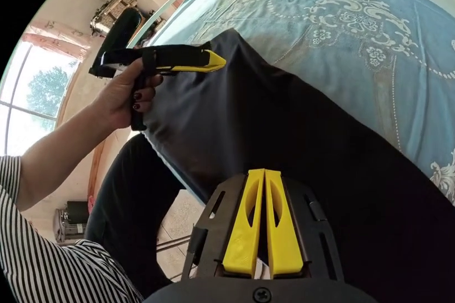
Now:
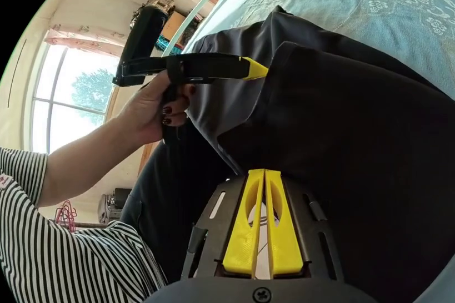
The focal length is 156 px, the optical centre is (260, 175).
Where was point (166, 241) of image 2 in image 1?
[132, 253]
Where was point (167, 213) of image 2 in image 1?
[129, 227]
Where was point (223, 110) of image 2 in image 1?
[175, 130]
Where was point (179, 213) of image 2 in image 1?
[140, 226]
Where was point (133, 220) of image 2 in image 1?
[98, 237]
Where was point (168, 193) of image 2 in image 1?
[128, 208]
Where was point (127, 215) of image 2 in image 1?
[92, 232]
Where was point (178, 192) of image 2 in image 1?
[137, 206]
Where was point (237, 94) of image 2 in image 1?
[187, 117]
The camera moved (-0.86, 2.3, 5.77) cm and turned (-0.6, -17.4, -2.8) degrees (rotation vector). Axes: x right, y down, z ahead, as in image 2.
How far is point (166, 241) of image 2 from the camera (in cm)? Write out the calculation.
In image 1: (132, 253)
Lens distortion: too large to triangulate
Depth ≈ 32.2 cm
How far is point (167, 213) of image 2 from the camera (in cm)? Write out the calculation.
In image 1: (129, 227)
Lens distortion: too large to triangulate
Depth ≈ 34.0 cm
